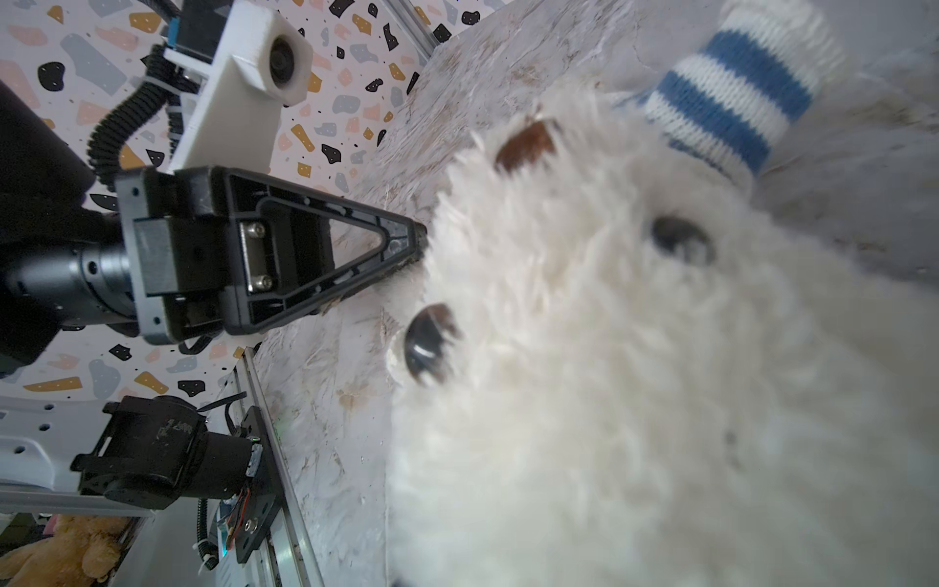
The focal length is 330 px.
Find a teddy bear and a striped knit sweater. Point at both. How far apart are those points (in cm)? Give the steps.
Teddy bear: pixel (70, 559), depth ≈ 56.3 cm
Striped knit sweater: pixel (725, 104), depth ≈ 10.4 cm
Gap in the image plane ≈ 89.2 cm
Depth gap = 56.3 − 10.4 = 45.9 cm
Distance = √(gap in the image plane² + depth gap²) = √(89.2² + 45.9²) = 100.3 cm
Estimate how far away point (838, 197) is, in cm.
15.5
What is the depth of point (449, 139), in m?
0.47
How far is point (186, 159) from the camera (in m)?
0.15
